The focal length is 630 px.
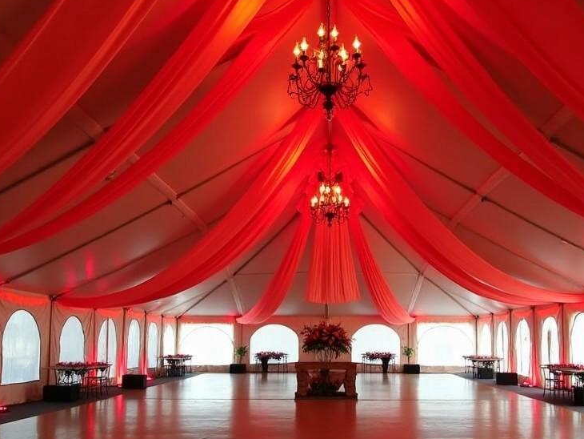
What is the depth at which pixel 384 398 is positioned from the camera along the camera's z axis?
42.1ft

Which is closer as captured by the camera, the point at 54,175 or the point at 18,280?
the point at 54,175

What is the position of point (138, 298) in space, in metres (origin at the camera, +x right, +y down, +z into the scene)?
(-2.75, 1.42, 11.45)

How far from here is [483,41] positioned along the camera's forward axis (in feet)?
20.3

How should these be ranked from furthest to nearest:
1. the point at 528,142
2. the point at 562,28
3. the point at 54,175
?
the point at 54,175 → the point at 528,142 → the point at 562,28

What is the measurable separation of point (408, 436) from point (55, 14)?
20.4ft

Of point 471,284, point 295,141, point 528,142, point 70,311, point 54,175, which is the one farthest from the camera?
point 70,311

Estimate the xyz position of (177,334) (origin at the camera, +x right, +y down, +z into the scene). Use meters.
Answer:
(-4.25, 4.27, 23.55)

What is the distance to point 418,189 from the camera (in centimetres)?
1218

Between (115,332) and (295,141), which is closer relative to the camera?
(295,141)

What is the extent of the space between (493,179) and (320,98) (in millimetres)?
2959

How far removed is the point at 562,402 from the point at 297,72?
10215 millimetres

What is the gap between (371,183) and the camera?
10692 mm

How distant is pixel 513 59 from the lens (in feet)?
20.6

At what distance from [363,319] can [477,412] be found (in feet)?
41.6

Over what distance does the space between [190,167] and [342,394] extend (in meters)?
6.35

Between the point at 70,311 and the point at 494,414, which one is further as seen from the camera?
the point at 70,311

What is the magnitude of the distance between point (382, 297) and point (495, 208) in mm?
4705

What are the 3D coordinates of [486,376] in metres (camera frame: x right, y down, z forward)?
(6.42, 5.17, 20.40)

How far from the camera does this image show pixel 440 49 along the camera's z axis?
18.2 feet

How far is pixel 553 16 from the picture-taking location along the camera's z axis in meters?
4.26

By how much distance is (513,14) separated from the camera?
4.41m

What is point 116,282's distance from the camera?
1417cm
